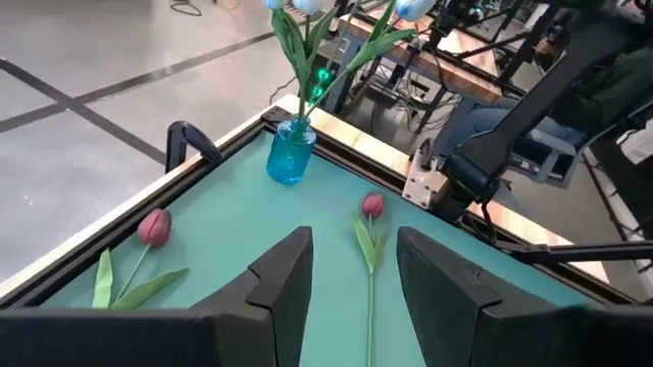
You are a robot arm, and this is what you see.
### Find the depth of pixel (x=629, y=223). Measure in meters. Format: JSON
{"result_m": 2.573}

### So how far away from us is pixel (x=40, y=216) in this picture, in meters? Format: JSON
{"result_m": 1.245}

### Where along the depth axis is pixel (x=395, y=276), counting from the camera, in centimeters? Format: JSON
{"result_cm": 47.1}

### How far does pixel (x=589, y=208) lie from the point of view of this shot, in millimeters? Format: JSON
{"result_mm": 2706}

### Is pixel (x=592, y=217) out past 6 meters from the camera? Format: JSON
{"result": false}

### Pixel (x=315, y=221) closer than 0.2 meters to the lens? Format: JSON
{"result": false}

